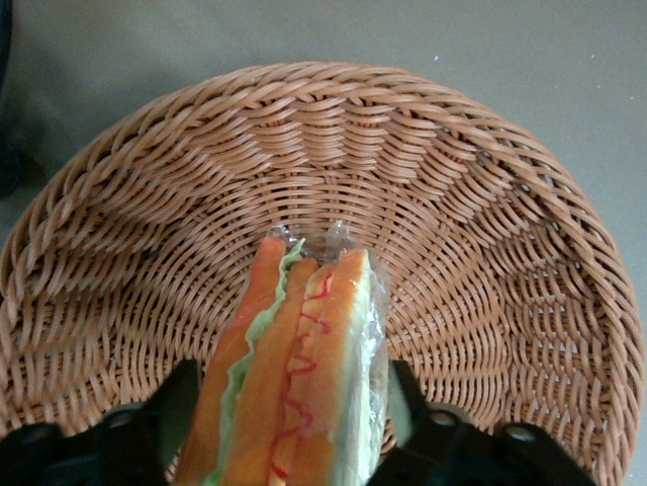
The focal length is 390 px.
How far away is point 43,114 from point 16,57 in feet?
0.10

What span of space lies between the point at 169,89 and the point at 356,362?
0.551 ft

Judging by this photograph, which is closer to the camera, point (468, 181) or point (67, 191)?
point (67, 191)

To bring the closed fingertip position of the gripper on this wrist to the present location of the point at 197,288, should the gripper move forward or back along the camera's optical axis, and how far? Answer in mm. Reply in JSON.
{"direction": "forward", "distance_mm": 37}

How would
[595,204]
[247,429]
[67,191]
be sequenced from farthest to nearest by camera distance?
[595,204]
[67,191]
[247,429]

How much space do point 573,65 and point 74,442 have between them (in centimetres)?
28.0

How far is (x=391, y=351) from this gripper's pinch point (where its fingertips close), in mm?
65

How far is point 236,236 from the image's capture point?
0.654 feet

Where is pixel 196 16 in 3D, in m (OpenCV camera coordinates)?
(-0.067, -0.119, 0.200)

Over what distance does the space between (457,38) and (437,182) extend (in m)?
0.08

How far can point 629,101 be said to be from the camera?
0.22 metres

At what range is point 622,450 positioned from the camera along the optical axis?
18.0 centimetres

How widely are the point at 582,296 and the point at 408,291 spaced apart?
0.08 metres

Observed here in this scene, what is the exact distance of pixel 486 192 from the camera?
0.18 meters

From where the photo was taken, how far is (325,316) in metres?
0.14

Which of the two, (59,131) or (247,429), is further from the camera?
(59,131)

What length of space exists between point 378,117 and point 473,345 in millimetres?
130

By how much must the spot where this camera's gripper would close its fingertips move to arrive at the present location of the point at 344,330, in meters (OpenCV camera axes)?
(0.018, -0.024, -0.028)

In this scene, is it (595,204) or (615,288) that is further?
(595,204)

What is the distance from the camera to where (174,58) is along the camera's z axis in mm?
202

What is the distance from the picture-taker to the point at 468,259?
208 mm

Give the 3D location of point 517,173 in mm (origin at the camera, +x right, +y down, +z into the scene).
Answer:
(80, -31, 164)

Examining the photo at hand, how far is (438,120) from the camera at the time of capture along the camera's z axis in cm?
16.0

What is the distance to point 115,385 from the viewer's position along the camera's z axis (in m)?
0.21

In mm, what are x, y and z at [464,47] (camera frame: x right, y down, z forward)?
(75, -109, 211)

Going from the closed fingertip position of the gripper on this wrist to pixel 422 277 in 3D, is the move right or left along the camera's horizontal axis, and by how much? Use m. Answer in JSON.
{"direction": "right", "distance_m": 0.062}

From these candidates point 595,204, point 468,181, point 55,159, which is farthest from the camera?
point 595,204
